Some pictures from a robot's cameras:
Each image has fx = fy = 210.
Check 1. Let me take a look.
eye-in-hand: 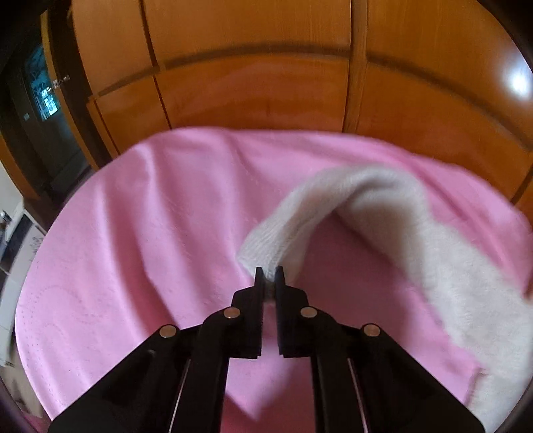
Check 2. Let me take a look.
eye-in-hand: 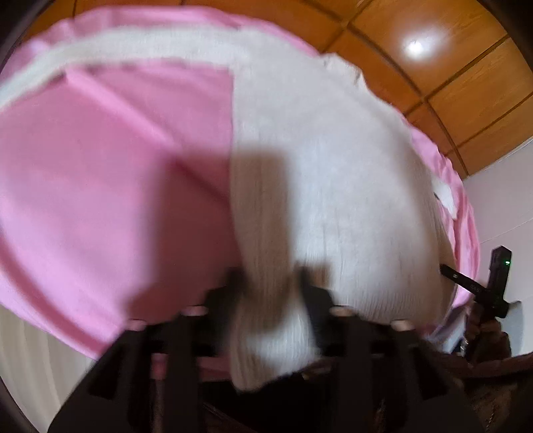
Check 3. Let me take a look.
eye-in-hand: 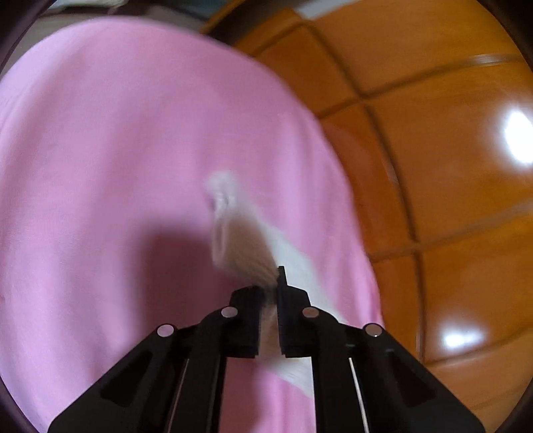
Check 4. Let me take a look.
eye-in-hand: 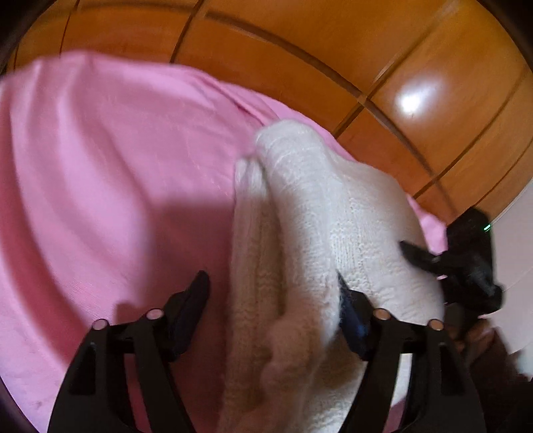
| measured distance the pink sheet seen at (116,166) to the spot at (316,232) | 17.4 centimetres. |
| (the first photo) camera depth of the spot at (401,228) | 13.5 centimetres. |
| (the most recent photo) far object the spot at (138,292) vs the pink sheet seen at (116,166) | The pink sheet seen at (116,166). |
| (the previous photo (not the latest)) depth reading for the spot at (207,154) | 14.8 centimetres. |
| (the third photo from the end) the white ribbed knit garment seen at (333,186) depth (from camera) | 17.0 centimetres. |
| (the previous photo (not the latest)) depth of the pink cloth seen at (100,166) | 8.3 centimetres. |
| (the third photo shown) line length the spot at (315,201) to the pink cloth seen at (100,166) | 25.0 centimetres. |
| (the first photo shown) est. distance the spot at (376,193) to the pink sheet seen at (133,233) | 21.5 centimetres. |
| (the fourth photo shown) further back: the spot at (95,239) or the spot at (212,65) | The spot at (212,65). |
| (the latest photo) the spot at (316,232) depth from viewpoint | 10.8 centimetres. |
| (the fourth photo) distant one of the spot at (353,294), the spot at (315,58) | The spot at (315,58). |
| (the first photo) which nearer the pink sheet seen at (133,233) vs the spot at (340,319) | The spot at (340,319). |
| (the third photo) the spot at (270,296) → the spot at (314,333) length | 4.4 centimetres. |
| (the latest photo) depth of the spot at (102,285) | 9.6 centimetres. |
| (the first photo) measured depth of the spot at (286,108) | 27.9 centimetres. |
